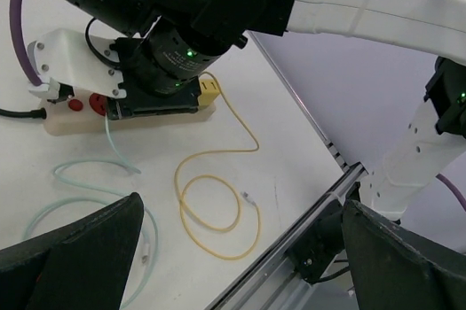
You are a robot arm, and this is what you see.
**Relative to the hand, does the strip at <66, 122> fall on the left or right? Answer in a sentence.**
With respect to the fingers, the strip at <66, 122> is located on the left.

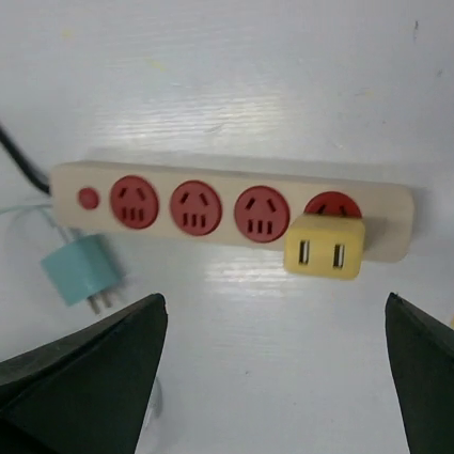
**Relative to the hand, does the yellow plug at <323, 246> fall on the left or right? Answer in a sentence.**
With respect to the fingers, the yellow plug at <323, 246> is located on the right.

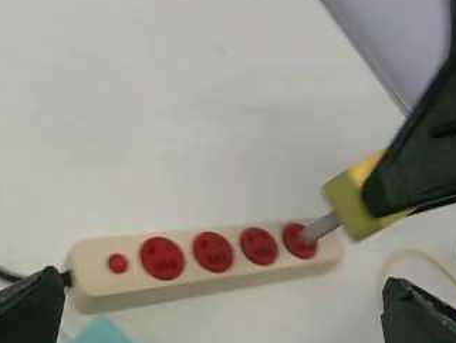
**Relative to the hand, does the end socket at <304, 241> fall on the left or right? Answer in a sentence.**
With respect to the fingers, the end socket at <304, 241> is located on the right.

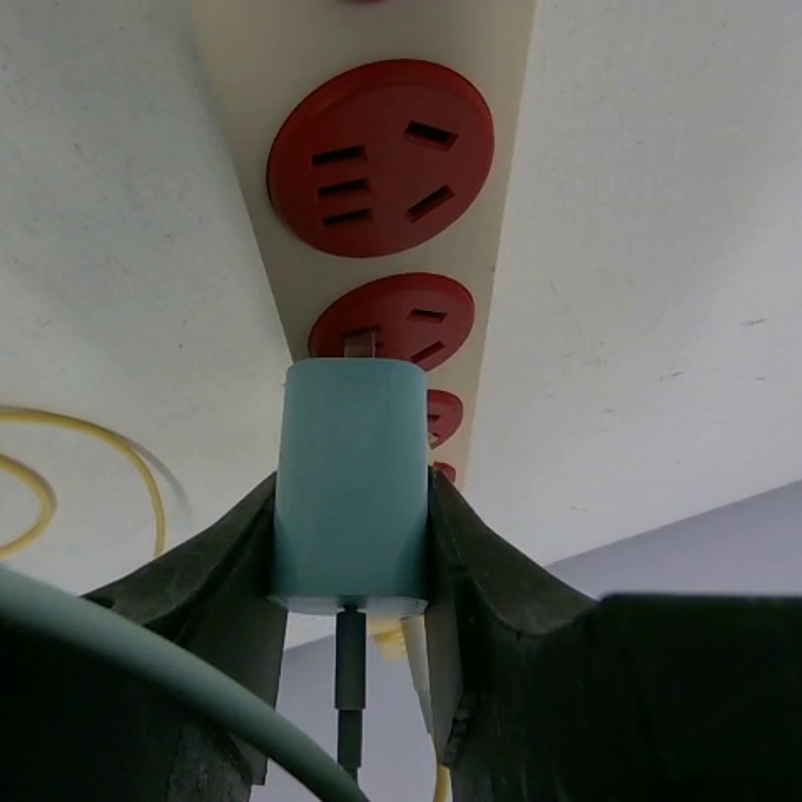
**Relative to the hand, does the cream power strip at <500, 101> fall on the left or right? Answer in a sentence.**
With respect to the fingers, the cream power strip at <500, 101> is located on the right.

